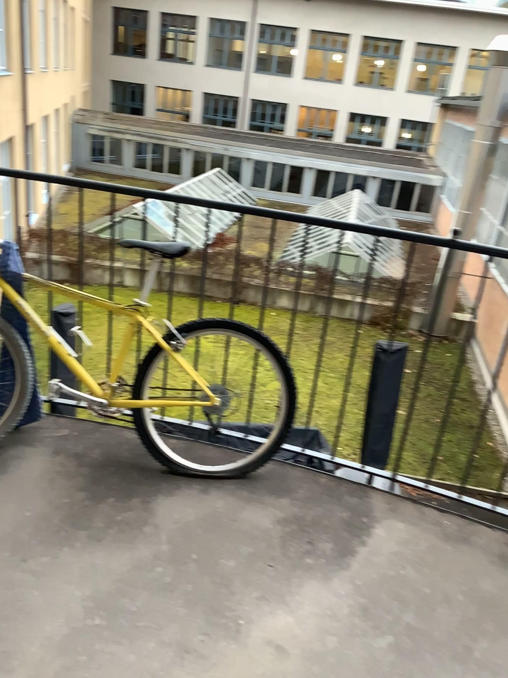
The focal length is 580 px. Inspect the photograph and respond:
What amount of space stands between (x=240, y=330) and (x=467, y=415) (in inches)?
35.7

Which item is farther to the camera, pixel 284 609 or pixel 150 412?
pixel 150 412

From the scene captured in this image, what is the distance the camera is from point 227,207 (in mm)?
2160

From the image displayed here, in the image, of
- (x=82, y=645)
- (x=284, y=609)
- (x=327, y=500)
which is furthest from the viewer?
(x=327, y=500)

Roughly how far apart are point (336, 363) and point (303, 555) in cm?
73

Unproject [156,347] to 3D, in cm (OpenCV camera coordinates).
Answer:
(-38, 3, 224)

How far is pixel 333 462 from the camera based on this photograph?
2368 millimetres

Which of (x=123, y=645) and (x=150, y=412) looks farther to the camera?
(x=150, y=412)

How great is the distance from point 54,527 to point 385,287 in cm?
141

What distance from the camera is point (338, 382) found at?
2.30 m

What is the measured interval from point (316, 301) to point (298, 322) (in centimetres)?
11

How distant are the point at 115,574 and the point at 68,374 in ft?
3.10

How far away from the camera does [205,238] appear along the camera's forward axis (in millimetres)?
2200

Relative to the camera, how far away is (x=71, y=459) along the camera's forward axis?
2.26m

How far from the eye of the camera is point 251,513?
2.11 metres

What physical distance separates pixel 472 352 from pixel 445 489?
1.84 ft

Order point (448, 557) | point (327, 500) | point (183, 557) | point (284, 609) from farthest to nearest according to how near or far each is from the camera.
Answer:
point (327, 500) → point (448, 557) → point (183, 557) → point (284, 609)

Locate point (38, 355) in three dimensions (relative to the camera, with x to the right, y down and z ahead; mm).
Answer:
(-840, 64, 2262)

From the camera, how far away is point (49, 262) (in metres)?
2.30

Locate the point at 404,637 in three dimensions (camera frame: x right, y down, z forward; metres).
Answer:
(0.44, 0.87, 1.70)

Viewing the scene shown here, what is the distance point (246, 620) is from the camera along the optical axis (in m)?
1.68

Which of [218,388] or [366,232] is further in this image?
[218,388]

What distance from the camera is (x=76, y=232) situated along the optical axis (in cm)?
230
